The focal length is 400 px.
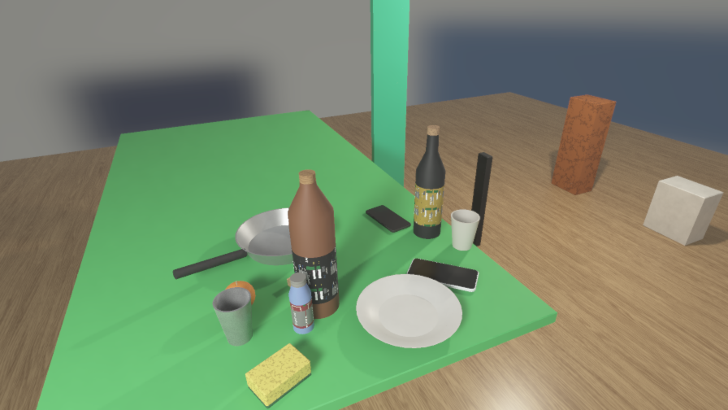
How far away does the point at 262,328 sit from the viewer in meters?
0.818

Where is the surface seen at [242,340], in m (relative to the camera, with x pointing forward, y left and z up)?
(0.774, 0.233, -0.259)

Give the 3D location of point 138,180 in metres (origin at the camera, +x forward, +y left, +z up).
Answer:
(1.475, 0.824, 0.091)

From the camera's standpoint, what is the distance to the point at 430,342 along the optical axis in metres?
0.750

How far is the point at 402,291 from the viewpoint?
0.899m

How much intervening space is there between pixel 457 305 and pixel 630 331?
1.693m

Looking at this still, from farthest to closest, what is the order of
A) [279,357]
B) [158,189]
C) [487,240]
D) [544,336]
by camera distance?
[487,240], [544,336], [158,189], [279,357]

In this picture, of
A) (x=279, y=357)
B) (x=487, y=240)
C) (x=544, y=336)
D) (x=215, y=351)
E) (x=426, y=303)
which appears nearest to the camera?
(x=279, y=357)

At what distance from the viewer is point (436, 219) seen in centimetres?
107.2

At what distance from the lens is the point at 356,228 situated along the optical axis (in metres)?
1.149

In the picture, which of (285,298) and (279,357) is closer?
(279,357)

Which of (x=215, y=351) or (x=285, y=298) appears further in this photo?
(x=285, y=298)

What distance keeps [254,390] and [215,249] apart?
491 mm

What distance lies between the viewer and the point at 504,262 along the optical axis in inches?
99.76

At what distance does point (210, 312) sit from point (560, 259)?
2.310 meters

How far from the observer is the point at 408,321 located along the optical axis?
0.821 metres

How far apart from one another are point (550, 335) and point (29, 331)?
2654mm

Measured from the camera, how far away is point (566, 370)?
1.817 m

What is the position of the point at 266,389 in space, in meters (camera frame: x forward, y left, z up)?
(0.652, 0.158, -0.297)

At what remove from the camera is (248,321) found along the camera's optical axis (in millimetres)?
764

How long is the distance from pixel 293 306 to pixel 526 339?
159.3 centimetres

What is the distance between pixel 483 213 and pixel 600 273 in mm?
761
